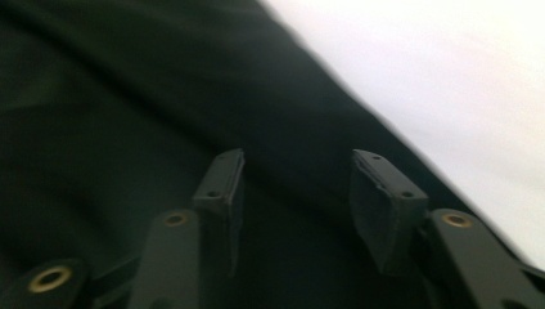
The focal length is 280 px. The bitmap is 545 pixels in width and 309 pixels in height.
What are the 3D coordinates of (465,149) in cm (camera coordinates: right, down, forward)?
(11.3, -0.3, 16.1)

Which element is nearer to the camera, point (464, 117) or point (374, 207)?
point (374, 207)

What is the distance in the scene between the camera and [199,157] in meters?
0.166

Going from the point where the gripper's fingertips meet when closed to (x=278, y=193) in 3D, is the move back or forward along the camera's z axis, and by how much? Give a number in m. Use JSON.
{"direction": "forward", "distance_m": 0.040}

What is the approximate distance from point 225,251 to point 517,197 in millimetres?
159

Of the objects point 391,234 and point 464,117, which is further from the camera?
point 464,117

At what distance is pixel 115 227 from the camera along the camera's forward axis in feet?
0.447

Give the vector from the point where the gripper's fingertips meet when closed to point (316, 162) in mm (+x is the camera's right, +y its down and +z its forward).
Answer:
(17, -4, 49)

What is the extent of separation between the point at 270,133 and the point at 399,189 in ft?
0.342

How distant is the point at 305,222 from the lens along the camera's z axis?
0.466ft

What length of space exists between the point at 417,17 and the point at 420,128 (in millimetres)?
106

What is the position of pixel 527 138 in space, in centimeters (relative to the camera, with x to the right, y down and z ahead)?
(15.1, -1.0, 16.3)

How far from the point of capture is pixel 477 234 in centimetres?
6.2

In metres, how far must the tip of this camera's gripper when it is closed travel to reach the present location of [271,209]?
0.042

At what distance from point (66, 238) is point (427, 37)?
261 millimetres

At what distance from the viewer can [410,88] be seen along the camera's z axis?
0.608ft

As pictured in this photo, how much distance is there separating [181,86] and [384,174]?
0.152m

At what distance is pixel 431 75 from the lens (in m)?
0.190

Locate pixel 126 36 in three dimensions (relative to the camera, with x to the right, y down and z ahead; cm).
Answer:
(-10.5, -8.6, 20.1)

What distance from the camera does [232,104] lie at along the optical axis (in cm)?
18.1

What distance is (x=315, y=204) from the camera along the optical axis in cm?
14.7

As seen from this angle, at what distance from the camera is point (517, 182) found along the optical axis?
0.150 metres

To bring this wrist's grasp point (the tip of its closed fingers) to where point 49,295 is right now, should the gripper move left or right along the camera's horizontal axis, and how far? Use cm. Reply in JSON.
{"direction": "left", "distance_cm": 5.0}
